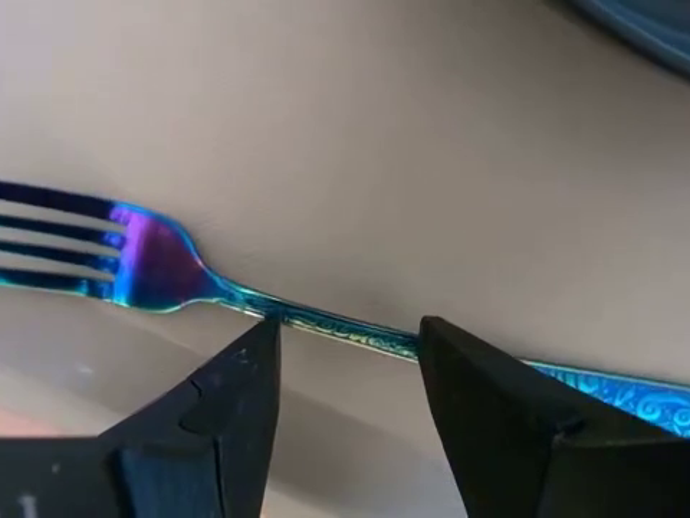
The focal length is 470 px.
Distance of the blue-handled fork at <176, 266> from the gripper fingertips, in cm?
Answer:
~5 centimeters
